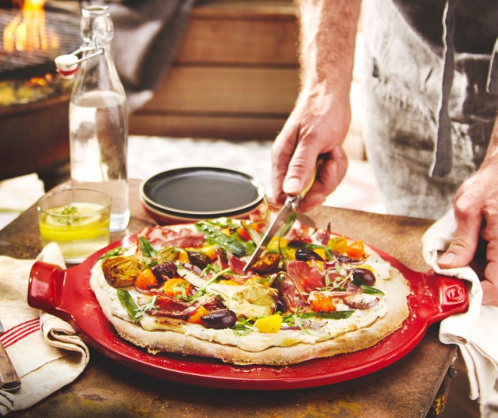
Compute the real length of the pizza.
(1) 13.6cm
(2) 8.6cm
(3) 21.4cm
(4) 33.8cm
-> (4) 33.8cm
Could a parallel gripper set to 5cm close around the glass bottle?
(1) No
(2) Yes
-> (1) No
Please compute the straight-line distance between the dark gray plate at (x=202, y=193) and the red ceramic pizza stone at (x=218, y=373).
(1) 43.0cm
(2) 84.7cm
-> (1) 43.0cm
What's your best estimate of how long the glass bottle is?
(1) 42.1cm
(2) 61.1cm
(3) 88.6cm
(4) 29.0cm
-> (4) 29.0cm
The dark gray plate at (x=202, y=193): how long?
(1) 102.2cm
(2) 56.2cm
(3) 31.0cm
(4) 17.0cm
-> (4) 17.0cm
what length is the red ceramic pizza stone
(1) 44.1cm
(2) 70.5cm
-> (1) 44.1cm
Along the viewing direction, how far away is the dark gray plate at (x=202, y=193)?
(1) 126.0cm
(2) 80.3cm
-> (1) 126.0cm
